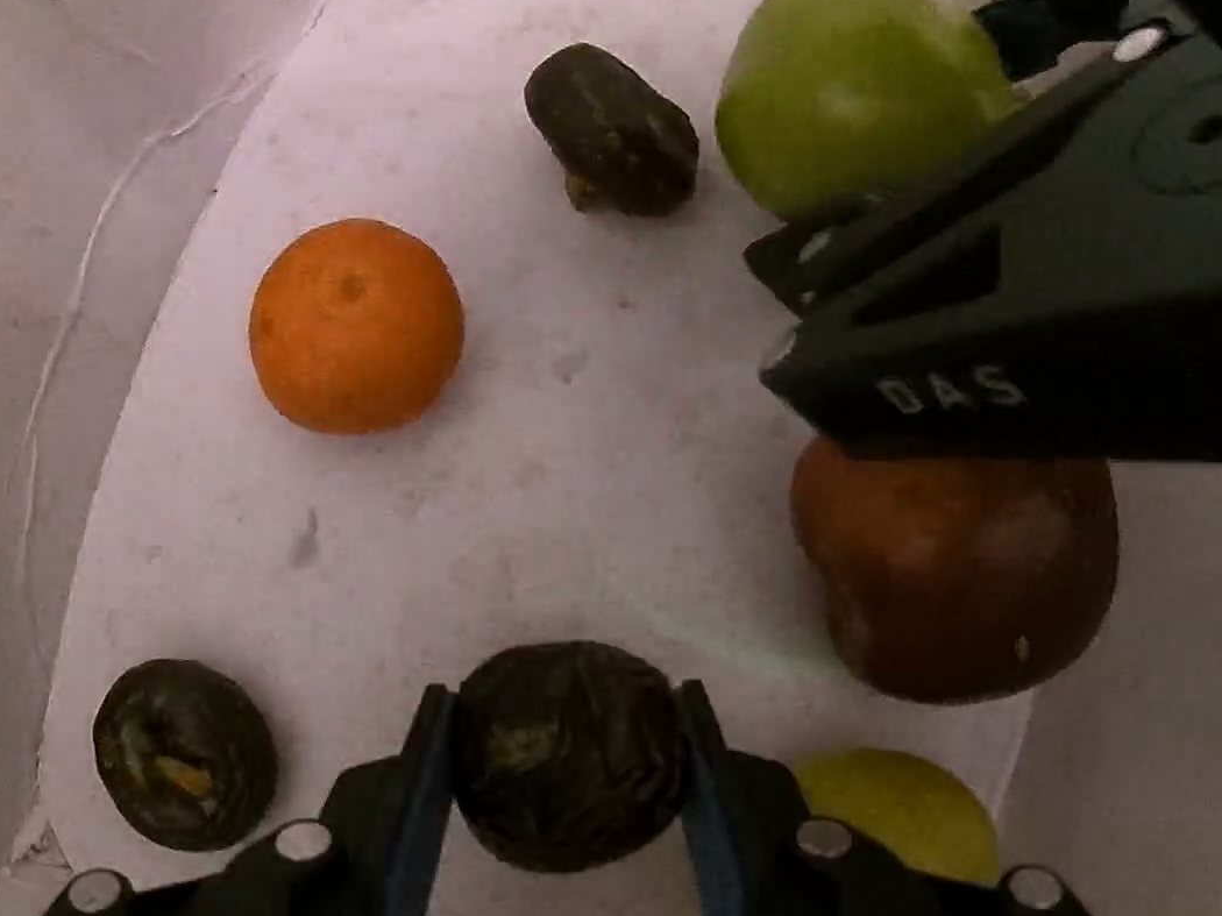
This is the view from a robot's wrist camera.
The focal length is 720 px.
- the dark fruit depth estimate: 0.096 m
- the dark fruit - width: 0.033 m
